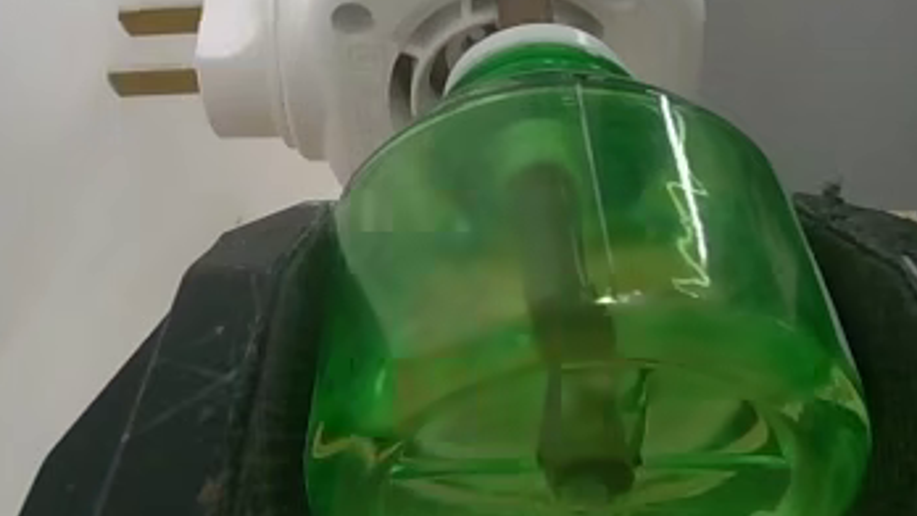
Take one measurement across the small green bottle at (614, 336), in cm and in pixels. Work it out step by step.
Actual size ~ 3.9 cm
Endpoints: (330, 303), (851, 364)
Apparent size = sqrt((851 - 330)**2 + (364 - 303)**2) = 525 px
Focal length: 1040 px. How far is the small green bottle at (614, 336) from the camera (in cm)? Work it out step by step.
Distance from the camera = focal length * actual size / apparent size = 1040 * 3.9 / 525 = 7.7 cm
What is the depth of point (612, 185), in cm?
7.7
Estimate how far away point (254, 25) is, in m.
0.140
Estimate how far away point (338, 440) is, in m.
0.075
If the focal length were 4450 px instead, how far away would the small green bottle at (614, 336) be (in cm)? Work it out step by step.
Distance from the camera = focal length * actual size / apparent size = 4450 * 3.9 / 525 = 33.1 cm
